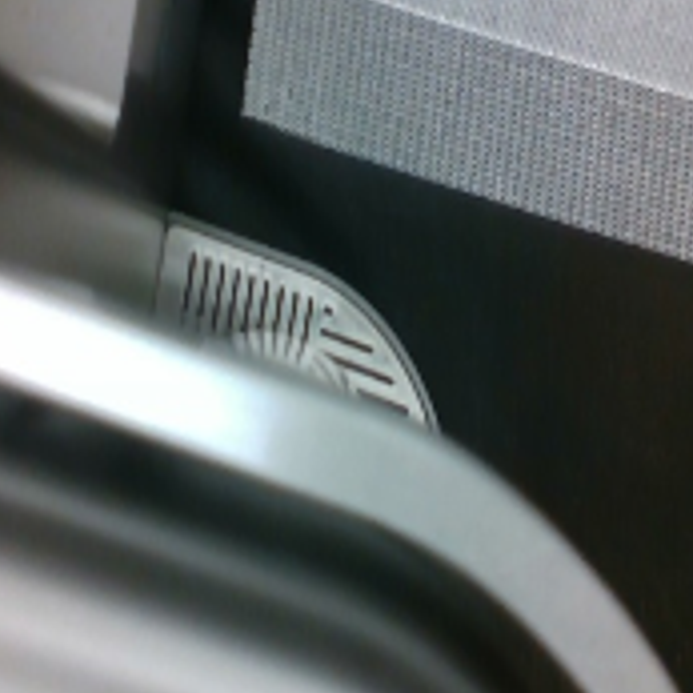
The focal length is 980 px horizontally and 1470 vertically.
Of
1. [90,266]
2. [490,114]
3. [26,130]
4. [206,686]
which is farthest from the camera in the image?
[490,114]

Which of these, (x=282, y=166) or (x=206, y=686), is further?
(x=282, y=166)

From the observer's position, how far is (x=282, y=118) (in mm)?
388

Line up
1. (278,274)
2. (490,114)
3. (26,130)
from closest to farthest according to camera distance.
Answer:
1. (26,130)
2. (278,274)
3. (490,114)

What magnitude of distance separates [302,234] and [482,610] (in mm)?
290

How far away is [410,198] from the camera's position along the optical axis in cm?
39.2

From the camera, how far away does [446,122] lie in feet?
1.289

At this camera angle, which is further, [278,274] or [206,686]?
[278,274]

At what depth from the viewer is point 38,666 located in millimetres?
88

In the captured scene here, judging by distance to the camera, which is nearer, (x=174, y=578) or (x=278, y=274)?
(x=174, y=578)

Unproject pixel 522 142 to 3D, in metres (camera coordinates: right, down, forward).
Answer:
(0.070, -0.054, 0.395)

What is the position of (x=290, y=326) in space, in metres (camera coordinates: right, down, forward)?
(-0.021, -0.005, 0.370)

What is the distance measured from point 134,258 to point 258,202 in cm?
8.6

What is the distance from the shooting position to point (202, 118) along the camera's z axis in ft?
1.262

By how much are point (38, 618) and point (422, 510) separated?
0.128 ft

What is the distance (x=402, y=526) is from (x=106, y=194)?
0.558ft

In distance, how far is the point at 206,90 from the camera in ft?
1.263

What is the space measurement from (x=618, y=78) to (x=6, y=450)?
0.336m

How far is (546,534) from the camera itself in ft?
0.341

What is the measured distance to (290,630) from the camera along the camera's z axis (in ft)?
0.307

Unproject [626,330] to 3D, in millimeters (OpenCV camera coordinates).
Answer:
(112, -4, 398)

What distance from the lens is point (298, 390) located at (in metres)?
0.103
